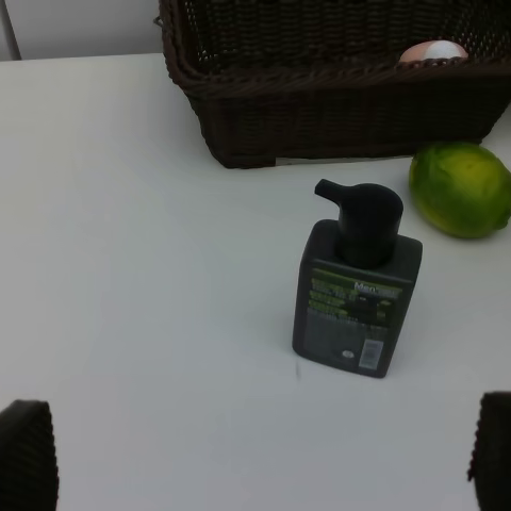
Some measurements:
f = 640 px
Q1. From the camera's view, which way should the gripper move to reach the dark bottle at [360, 268]: left or right?
A1. Right

Q2. From the camera's view, if a tape measure were pulled out from the dark bottle at [360, 268] to reach the gripper, which way would it extend, left or right?
A2. Left

